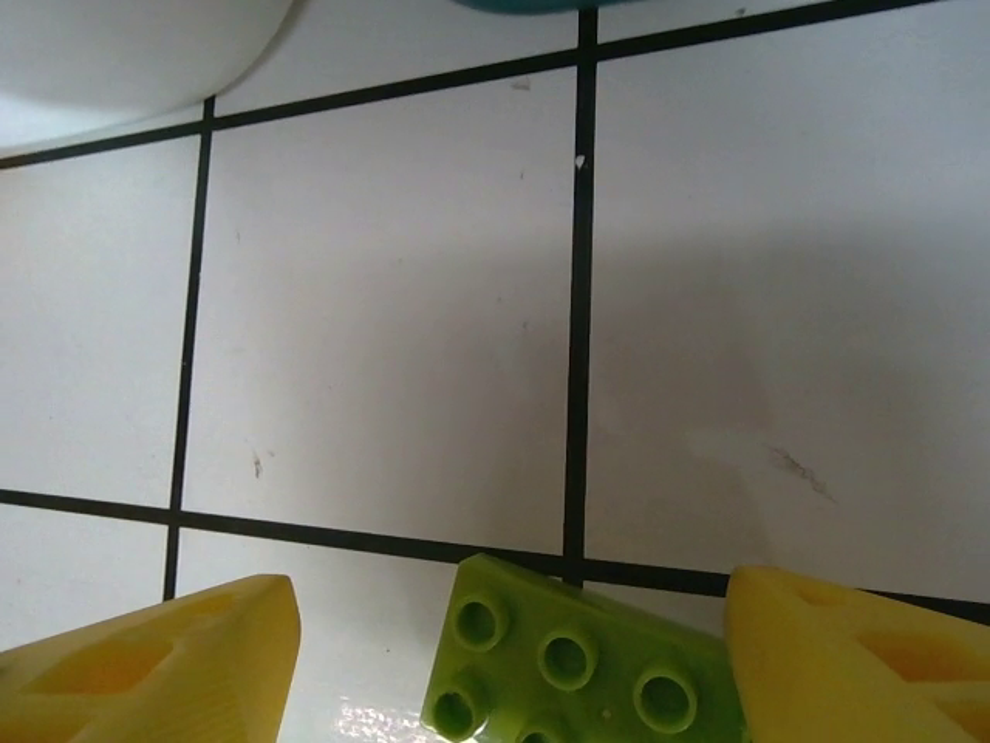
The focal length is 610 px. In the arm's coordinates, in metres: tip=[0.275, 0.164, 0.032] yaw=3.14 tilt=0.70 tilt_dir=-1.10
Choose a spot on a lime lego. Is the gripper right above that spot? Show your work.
Lime lego: at (580, 674)
Spot straight below the gripper: (533, 589)
Offset right in the picture ≈ 0.008 m
Offset up in the picture ≈ -0.013 m
Picture right, in the arm's axes = (cos(yaw), sin(yaw)) = (cos(3.14), sin(3.14)) = (-1.000, 0.002)
Picture up, in the arm's axes = (-sin(yaw), cos(yaw)) = (-0.002, -1.000)
Move = offset right * picture right + offset up * picture up = 0.008 * (-1.000, 0.002) + (-0.013) * (-0.002, -1.000) = (-0.008, 0.013) m
Target = tip + move = (0.275, 0.164) + (-0.008, 0.013) = (0.267, 0.177) m
Distance to move = sqrt((-0.008)^2 + 0.013^2) = 0.015 m
Lined up (within 0.02 m)? 0.015 < 0.02, so yes
